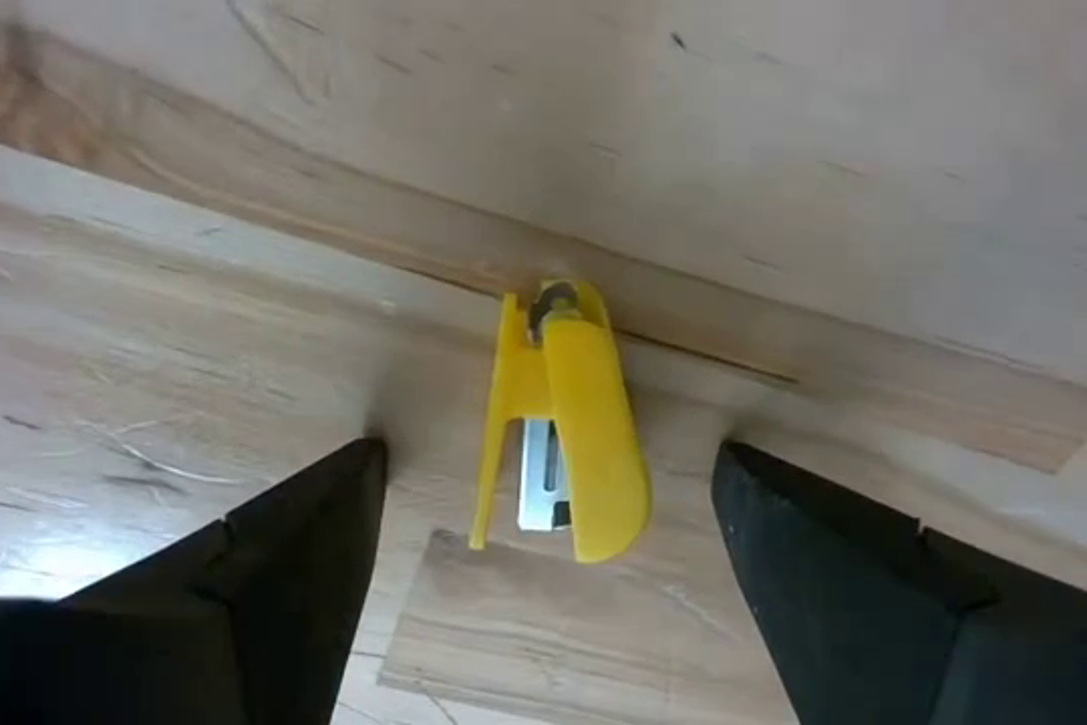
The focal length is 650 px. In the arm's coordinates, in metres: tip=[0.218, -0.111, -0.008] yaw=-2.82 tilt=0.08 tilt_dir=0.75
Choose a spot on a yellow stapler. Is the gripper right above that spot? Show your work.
Yellow stapler: at (568, 421)
Where the gripper would land: (557, 482)
Gap right in the image ≈ 0.000 m
Gap up in the image ≈ 0.022 m
Image right, in the arm's axes = (cos(yaw), sin(yaw)) = (cos(-2.82), sin(-2.82)) = (-0.949, -0.316)
Image up, in the arm's axes = (-sin(yaw), cos(yaw)) = (0.316, -0.949)
Move = gap right × image right + gap up × image up = 0.000 × (-0.949, -0.316) + 0.022 × (0.316, -0.949) = (0.007, -0.021) m
Goal = tip + move = (0.218, -0.111) + (0.007, -0.021) = (0.225, -0.132) m
Distance to move = √(0.007² + (-0.021)²) = 0.022 m
Lined up (within 0.02 m)? 0.022 ≥ 0.02, so no
